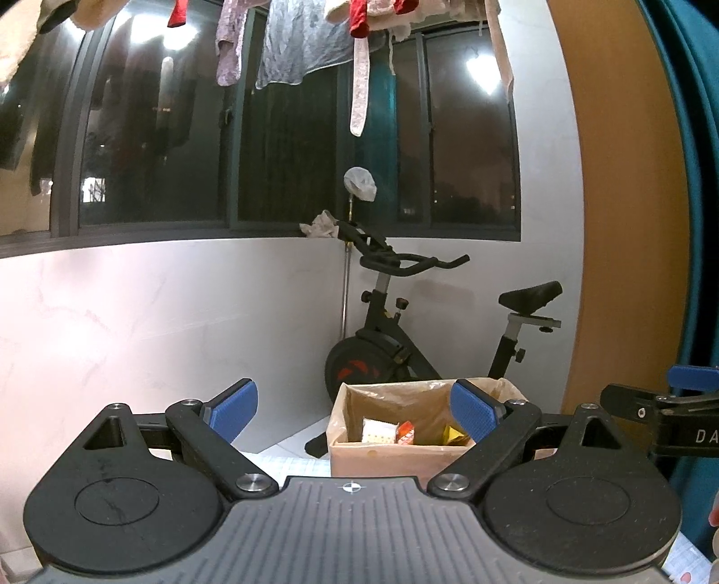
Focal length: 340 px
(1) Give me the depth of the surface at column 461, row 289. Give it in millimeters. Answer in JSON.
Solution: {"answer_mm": 1526}
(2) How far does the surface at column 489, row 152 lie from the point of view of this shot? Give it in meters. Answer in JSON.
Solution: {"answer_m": 1.461}
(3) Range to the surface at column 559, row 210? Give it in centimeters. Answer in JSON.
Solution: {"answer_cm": 119.3}
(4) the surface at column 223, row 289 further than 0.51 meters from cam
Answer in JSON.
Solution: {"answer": true}
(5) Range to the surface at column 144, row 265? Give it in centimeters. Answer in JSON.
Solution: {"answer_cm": 99.4}
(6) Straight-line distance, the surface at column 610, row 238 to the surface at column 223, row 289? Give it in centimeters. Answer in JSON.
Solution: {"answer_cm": 132.4}
